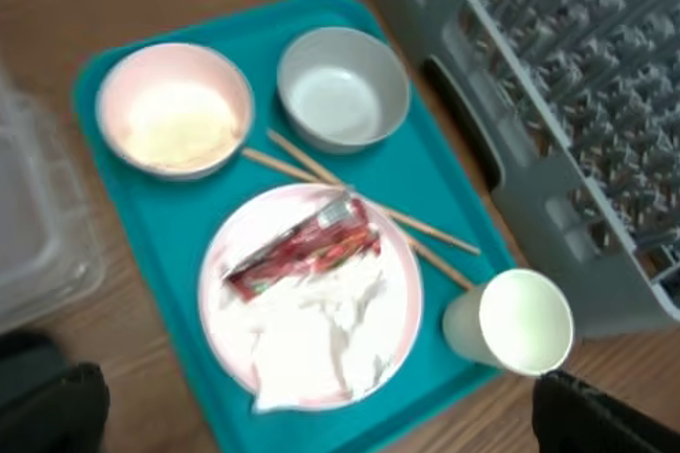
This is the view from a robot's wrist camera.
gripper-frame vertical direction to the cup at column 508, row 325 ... down
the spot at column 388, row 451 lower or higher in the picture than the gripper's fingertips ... lower
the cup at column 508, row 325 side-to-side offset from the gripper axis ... right: 13.9 cm
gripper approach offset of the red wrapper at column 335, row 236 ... 26.1 cm
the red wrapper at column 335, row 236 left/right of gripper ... right
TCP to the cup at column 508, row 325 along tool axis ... 19.5 cm
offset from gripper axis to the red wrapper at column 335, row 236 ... right: 1.1 cm, down: 9.6 cm
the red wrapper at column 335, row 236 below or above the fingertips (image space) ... above
